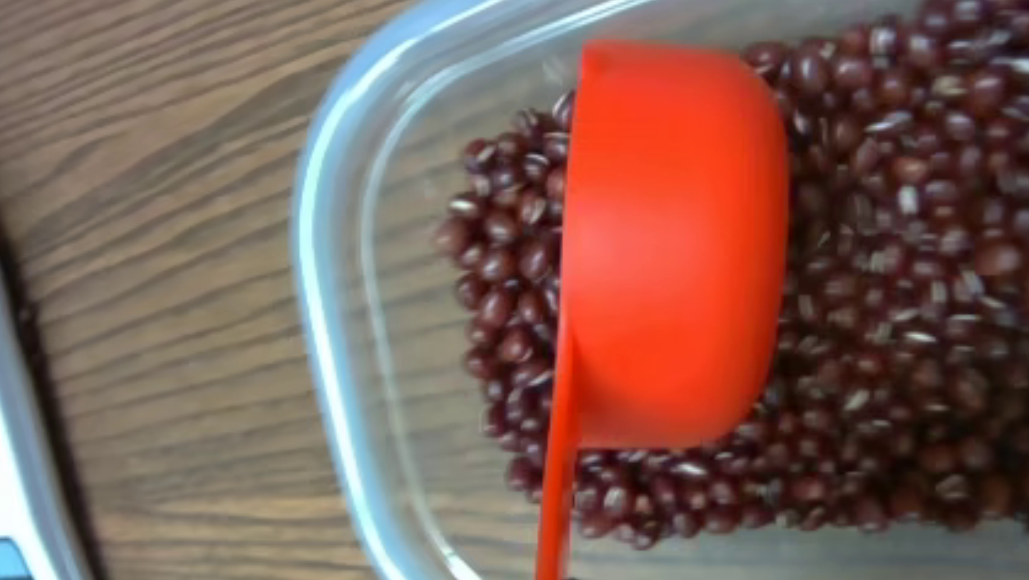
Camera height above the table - 7.3 in
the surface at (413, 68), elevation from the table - 2.8 in
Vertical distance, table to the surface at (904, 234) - 1.2 in
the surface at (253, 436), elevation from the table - 0.0 in
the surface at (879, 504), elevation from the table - 1.3 in
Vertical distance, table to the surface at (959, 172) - 1.3 in
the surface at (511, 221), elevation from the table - 1.7 in
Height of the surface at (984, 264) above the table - 1.3 in
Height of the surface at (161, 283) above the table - 0.0 in
